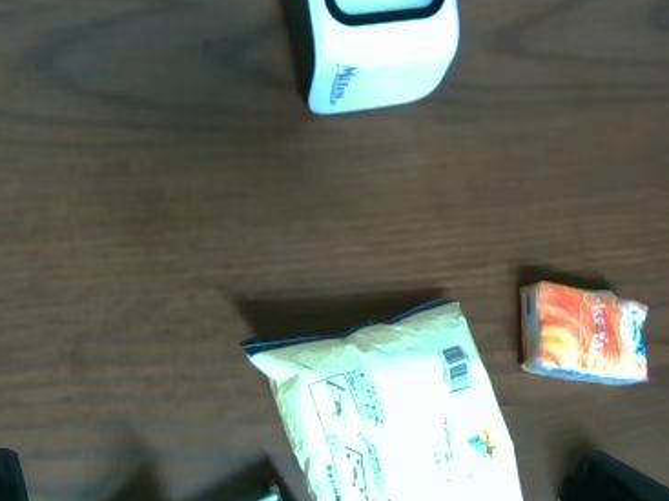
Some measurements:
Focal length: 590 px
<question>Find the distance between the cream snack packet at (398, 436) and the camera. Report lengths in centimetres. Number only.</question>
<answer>29.3</answer>
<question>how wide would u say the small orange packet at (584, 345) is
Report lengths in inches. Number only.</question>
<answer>2.7</answer>
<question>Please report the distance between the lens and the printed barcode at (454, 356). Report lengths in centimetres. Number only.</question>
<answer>31.3</answer>
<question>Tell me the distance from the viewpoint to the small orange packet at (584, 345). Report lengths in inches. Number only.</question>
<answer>13.5</answer>
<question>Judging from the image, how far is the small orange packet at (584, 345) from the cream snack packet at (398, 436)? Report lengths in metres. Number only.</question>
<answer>0.132</answer>
